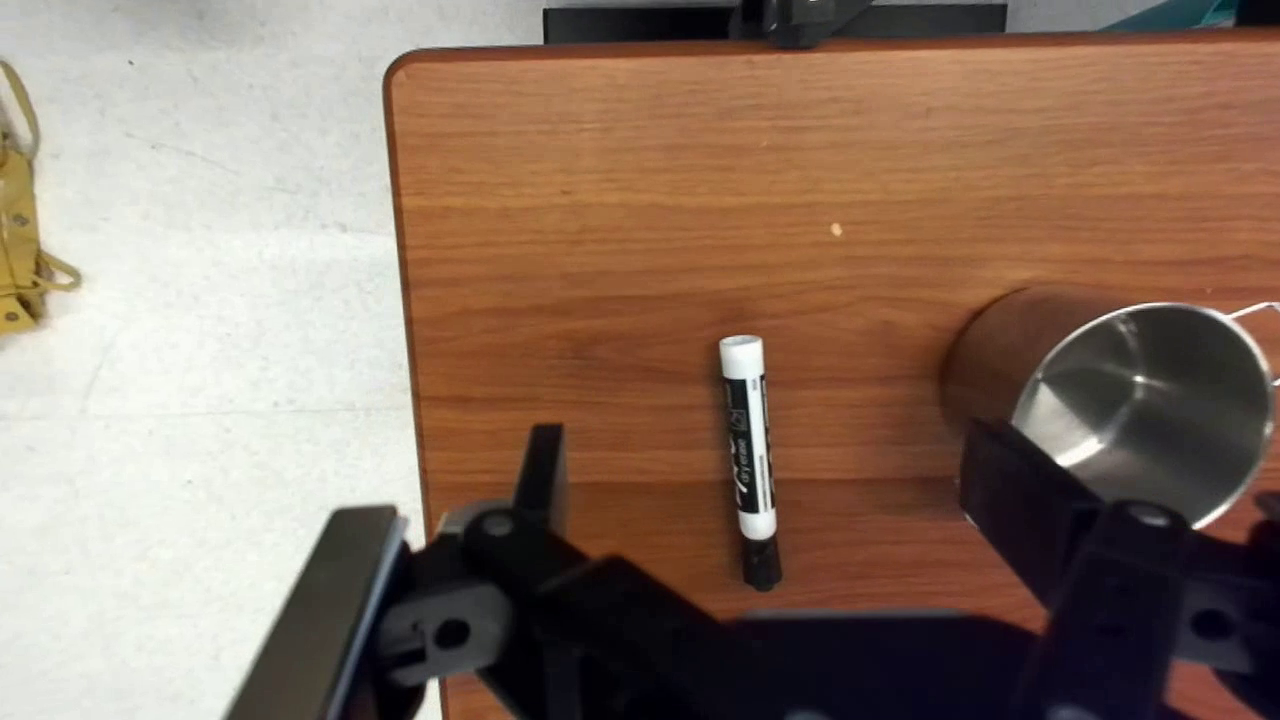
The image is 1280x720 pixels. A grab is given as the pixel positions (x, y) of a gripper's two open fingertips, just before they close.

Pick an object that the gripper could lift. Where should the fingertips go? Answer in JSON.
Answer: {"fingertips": [[707, 467], [791, 457]]}

